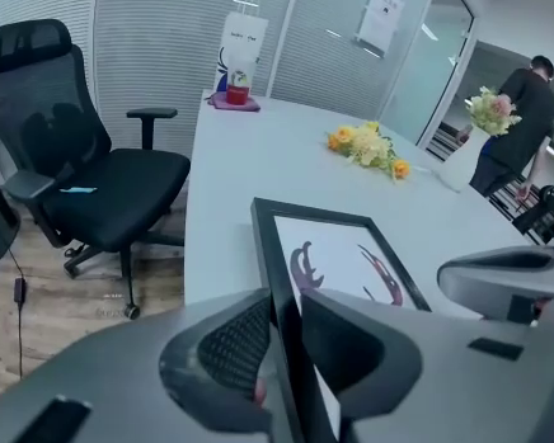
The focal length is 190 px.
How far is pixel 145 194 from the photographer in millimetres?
571

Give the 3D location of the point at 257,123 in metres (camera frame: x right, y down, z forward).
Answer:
(-0.049, -0.233, 0.418)

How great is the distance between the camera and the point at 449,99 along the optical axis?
1.422m

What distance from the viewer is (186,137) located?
1.127 metres

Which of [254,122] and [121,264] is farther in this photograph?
[121,264]

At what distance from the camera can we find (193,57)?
786 mm

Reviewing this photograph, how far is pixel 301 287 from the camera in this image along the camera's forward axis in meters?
0.129

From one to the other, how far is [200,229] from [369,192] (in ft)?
0.869

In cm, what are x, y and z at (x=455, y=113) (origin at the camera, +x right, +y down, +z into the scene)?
(246.9, -140.0, 175.1)

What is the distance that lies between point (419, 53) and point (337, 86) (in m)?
0.979

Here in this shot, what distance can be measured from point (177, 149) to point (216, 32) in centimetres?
77.4

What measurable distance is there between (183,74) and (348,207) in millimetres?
1184

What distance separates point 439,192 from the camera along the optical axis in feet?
1.297

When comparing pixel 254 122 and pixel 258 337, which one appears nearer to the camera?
pixel 258 337

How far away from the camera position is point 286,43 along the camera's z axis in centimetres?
84.9

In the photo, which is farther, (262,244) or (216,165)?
(216,165)

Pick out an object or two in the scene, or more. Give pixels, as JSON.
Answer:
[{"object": "person", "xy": [522, 126]}]

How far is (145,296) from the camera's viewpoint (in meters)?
0.774
